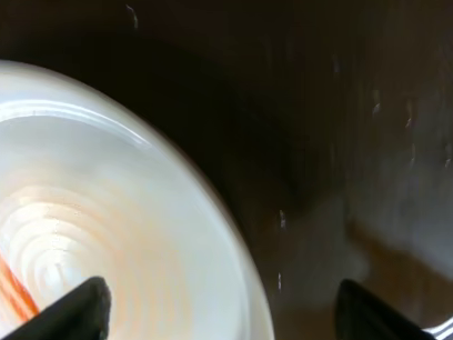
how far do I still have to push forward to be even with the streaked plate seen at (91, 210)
around 1.9in
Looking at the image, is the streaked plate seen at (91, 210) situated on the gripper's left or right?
left
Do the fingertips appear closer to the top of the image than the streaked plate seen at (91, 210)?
no
